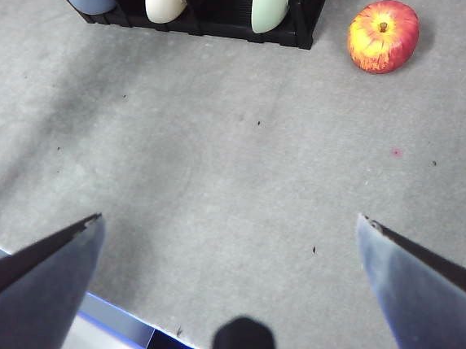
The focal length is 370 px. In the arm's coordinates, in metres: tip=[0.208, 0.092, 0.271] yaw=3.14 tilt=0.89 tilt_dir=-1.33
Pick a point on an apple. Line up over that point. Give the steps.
Apple: pixel (382, 36)
Spot straight below the gripper: (314, 301)
Error right in the picture ≈ 0.098 m
Error up in the picture ≈ 0.241 m
Picture right, in the arm's axes = (cos(yaw), sin(yaw)) = (cos(3.14), sin(3.14)) = (-1.000, 0.002)
Picture up, in the arm's axes = (-sin(yaw), cos(yaw)) = (-0.002, -1.000)
Move = error right × picture right + error up × picture up = 0.098 × (-1.000, 0.002) + 0.241 × (-0.002, -1.000) = (-0.098, -0.241) m
Target = tip + move = (0.208, 0.092) + (-0.098, -0.241) = (0.110, -0.149) m
Distance to move = √((-0.098)² + (-0.241)²) = 0.260 m
Lined up to begin with (within 0.02 m)? 0.260 ≥ 0.02, so no
